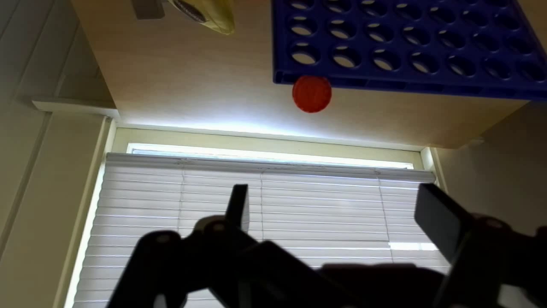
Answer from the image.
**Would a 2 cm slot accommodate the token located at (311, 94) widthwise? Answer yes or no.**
No

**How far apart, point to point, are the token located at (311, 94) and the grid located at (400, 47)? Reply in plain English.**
Roughly 9.7 cm in a straight line.

